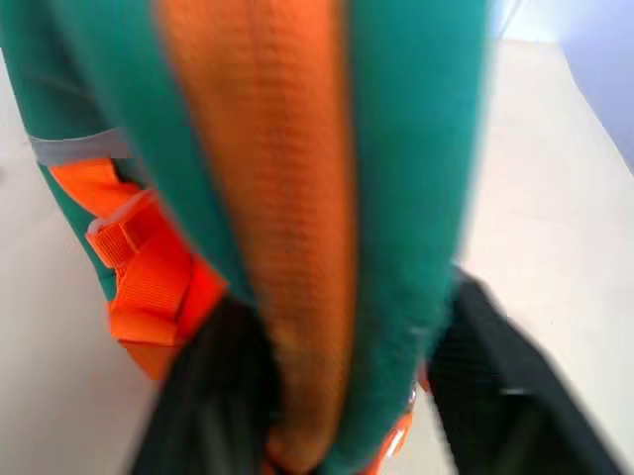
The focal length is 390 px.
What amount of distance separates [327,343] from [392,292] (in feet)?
0.042

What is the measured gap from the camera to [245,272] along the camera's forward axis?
0.060m

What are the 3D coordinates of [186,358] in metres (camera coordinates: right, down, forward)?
(-0.019, 0.019, 0.060)

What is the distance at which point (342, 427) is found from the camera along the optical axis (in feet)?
0.222

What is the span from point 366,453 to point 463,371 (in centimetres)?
2.4

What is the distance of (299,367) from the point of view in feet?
0.206

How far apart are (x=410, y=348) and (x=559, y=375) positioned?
0.027 m

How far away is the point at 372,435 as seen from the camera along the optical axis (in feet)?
0.223

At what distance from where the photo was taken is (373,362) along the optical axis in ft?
0.205

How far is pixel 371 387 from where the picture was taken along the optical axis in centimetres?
6.4

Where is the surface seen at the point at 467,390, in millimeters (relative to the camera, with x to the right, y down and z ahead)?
(26, 25, 64)

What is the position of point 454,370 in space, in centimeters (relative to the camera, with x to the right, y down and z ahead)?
(2.4, 2.3, 6.7)

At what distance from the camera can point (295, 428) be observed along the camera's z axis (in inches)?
2.73

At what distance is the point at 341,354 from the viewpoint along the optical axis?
0.061 meters

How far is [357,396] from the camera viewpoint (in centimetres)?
6.5
